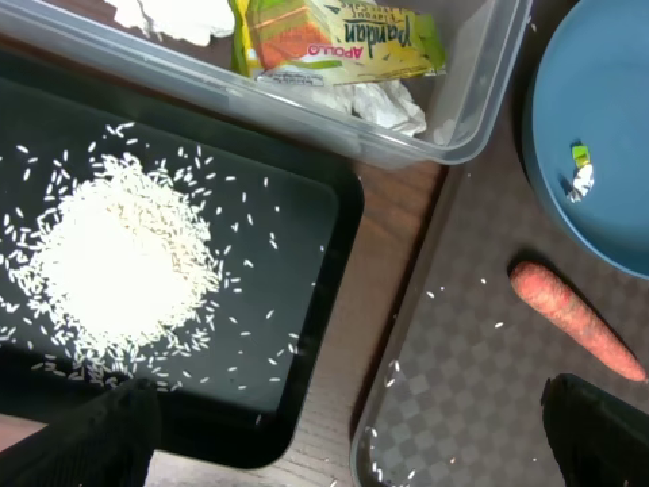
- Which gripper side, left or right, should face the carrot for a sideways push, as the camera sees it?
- right
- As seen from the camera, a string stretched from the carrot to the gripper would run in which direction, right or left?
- left
